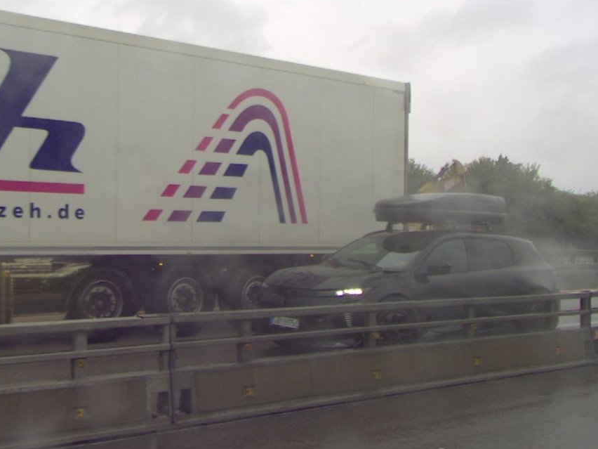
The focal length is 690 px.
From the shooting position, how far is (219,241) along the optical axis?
33.0 feet

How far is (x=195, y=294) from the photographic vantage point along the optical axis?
9847mm

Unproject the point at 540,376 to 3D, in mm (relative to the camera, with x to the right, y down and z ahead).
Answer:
(2491, 1552, 7930)

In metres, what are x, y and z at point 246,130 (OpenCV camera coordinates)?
(-0.81, -1.34, 10.34)

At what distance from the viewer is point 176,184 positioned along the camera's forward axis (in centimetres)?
966

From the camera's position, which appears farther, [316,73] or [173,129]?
[316,73]

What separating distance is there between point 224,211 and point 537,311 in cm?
420

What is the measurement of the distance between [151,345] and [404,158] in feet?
27.0

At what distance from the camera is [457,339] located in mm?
7632

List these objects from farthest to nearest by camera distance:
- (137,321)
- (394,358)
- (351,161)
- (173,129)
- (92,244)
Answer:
1. (351,161)
2. (173,129)
3. (92,244)
4. (394,358)
5. (137,321)

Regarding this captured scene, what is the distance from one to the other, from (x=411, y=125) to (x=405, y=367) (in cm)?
648

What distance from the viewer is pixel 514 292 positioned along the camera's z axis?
8.22m

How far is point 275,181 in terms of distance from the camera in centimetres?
1051

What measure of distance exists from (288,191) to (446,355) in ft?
12.9

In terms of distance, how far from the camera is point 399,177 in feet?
41.3

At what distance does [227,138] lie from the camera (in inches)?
398

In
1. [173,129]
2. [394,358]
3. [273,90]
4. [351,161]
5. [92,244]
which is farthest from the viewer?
[351,161]

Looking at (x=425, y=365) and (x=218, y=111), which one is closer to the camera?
(x=425, y=365)

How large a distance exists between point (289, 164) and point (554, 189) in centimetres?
6239

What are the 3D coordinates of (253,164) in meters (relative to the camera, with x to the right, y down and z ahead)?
(-0.70, -0.85, 10.36)

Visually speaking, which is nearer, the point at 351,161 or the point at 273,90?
the point at 273,90

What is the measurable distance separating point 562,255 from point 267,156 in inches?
164

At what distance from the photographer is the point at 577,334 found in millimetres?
9264
